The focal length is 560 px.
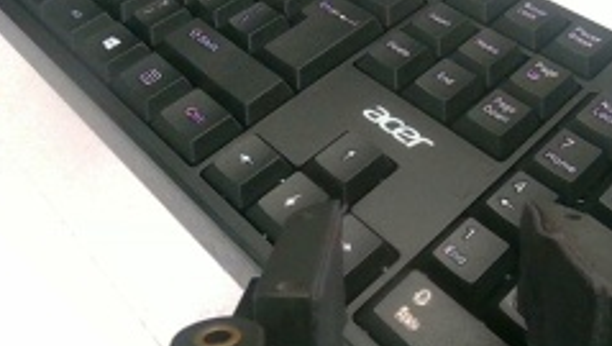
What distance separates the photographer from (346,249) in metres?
0.128

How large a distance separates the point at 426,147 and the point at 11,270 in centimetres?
11.8

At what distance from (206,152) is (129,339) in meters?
0.052

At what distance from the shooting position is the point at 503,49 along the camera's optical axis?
160 millimetres

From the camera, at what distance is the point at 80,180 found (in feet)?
0.592

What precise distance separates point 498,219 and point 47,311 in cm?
11.7

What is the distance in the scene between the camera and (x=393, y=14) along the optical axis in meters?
0.180

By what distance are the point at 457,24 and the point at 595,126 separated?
2.15 inches

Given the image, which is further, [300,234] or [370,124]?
[370,124]

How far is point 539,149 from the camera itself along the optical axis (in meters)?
0.140

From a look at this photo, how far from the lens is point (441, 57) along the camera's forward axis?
167mm

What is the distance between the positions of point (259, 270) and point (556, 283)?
0.071 metres

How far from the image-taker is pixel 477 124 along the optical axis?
145mm

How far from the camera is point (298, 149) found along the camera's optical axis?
0.504 ft

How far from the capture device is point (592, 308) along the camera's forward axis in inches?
2.57

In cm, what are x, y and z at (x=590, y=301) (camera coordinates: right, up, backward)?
(3.6, -1.6, -6.6)

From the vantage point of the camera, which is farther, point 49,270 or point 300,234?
point 49,270

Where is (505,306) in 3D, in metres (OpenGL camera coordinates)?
(0.043, -0.028, -0.113)

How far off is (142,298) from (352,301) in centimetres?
5.8

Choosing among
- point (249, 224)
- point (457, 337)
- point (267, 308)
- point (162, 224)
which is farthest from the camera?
point (162, 224)

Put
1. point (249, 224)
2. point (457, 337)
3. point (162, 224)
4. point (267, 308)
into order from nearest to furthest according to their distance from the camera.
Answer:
point (267, 308) < point (457, 337) < point (249, 224) < point (162, 224)

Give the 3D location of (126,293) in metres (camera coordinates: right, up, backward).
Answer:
(-0.046, -0.032, -0.152)
